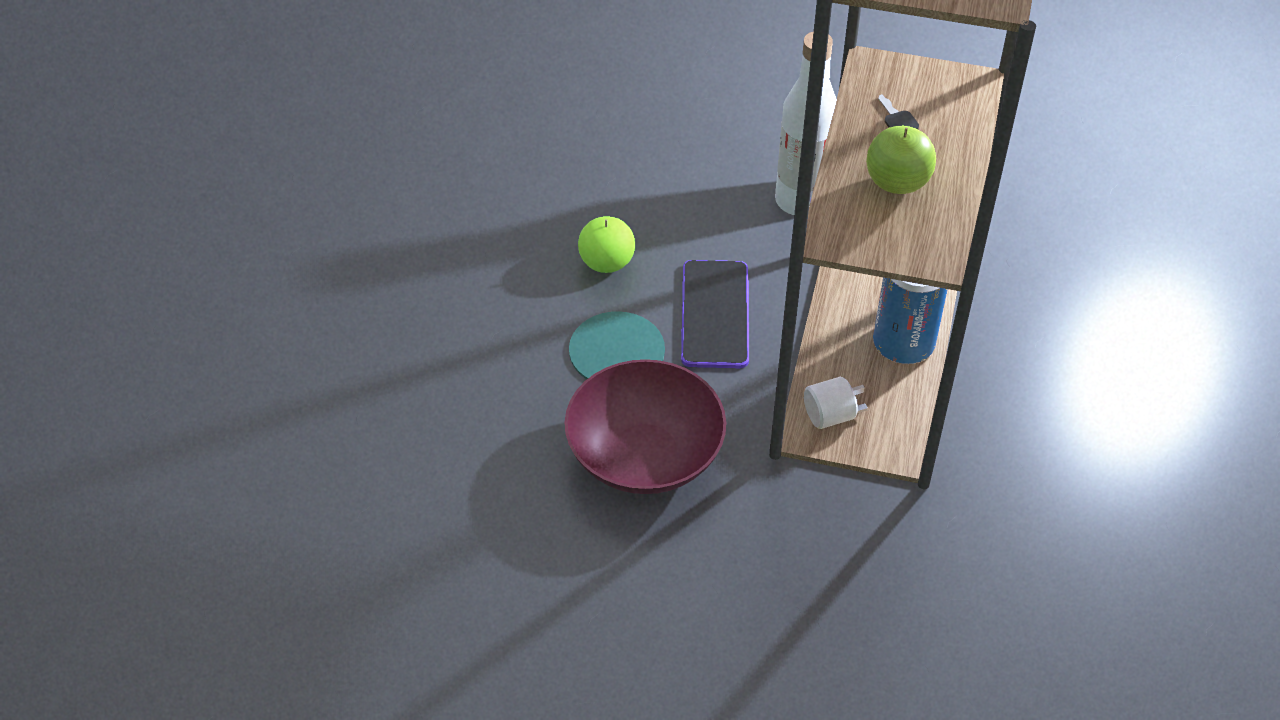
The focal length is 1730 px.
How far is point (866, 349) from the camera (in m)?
1.821
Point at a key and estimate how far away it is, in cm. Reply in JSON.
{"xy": [897, 116], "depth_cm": 162.2}
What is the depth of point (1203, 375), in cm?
181.1
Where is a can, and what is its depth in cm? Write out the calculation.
Location: (908, 320)
Endpoints: (876, 317), (938, 329)
Size in the image = √((938 − 876)² + (329 − 317)²) = 63 px
True size ≈ 6.4 cm
Depth = focal length × true size / size in the image = 1730 × 6.4 / 63 = 175.7 cm
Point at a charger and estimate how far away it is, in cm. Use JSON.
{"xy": [832, 402], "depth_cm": 172.7}
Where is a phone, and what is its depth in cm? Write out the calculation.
Location: (715, 314)
Endpoints: (682, 313), (748, 313)
Size in the image = 748 − 682 = 66 px
True size ≈ 7.1 cm
Depth = focal length × true size / size in the image = 1730 × 7.1 / 66 = 186.1 cm
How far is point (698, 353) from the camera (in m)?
1.816
